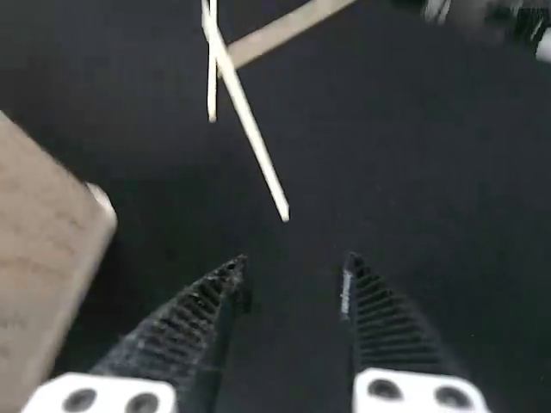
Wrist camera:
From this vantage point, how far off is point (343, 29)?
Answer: 337 mm
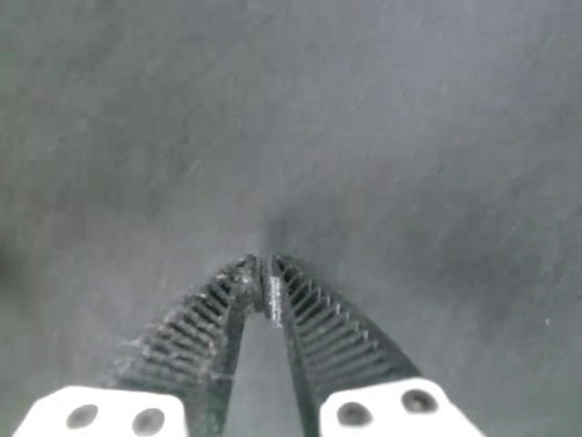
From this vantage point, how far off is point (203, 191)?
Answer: 119 mm
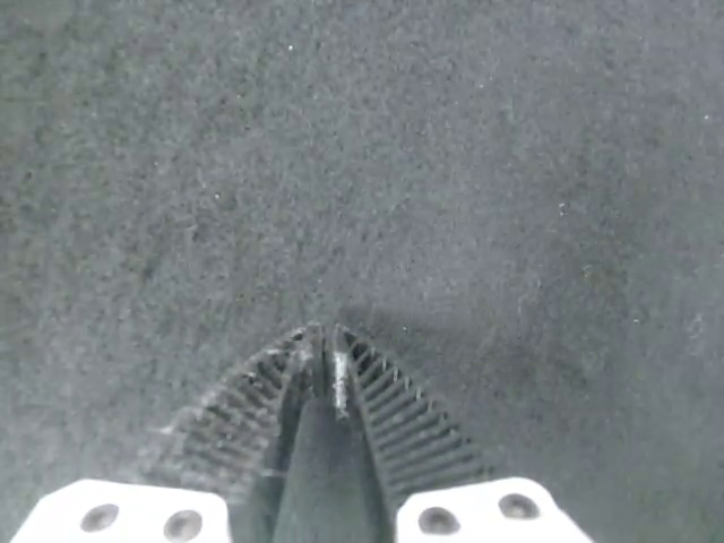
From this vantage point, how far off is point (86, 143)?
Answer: 134 mm
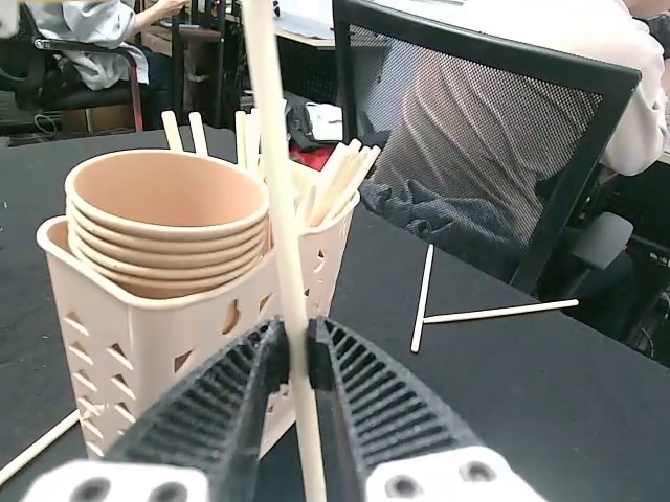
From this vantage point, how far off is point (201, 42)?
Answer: 2262 mm
